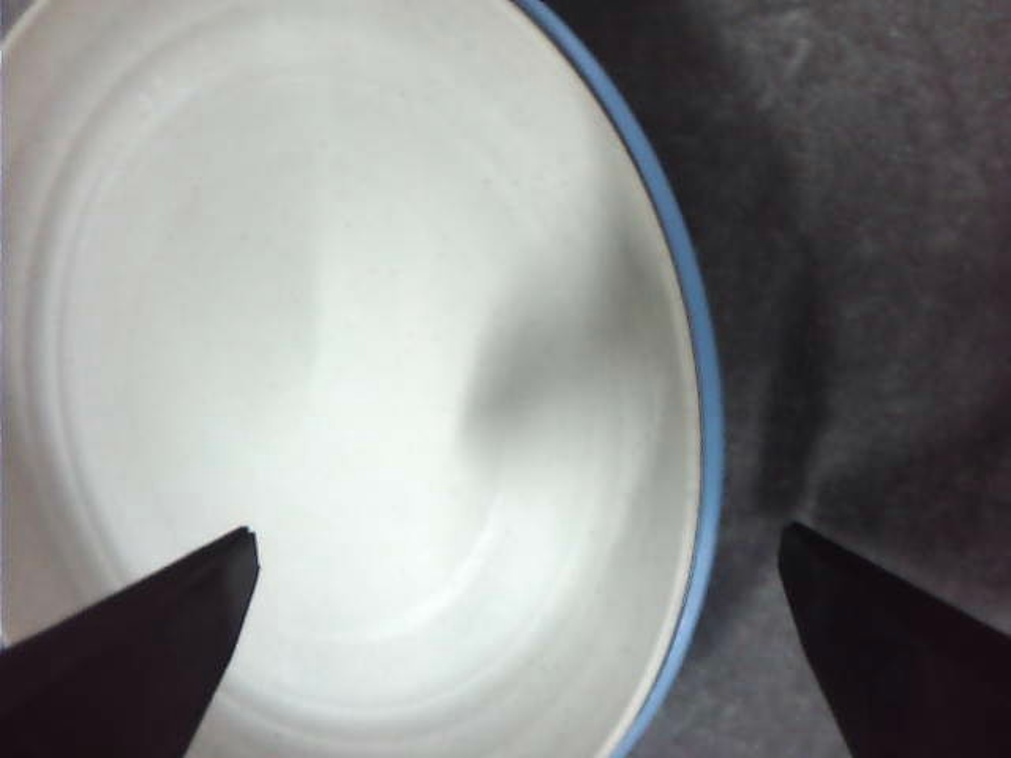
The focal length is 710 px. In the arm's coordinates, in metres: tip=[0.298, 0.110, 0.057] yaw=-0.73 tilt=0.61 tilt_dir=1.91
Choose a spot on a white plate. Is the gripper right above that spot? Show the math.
White plate: pixel (345, 300)
Going straight down, the gripper lands at: (588, 512)
Error right in the image ≈ -0.064 m
Error up in the image ≈ 0.042 m
Image right, in the arm's axes = (cos(yaw), sin(yaw)) = (cos(-0.73), sin(-0.73)) = (0.745, -0.667)
Image up, in the arm's axes = (-sin(yaw), cos(yaw)) = (0.667, 0.745)
Move = error right × image right + error up × image up = -0.064 × (0.745, -0.667) + 0.042 × (0.667, 0.745) = (-0.020, 0.074) m
Goal = tip + move = (0.298, 0.110) + (-0.020, 0.074) = (0.278, 0.184) m
Length of the move = √((-0.020)² + 0.074²) = 0.077 m
Lined up (within 0.02 m)? 0.077 ≥ 0.02, so no
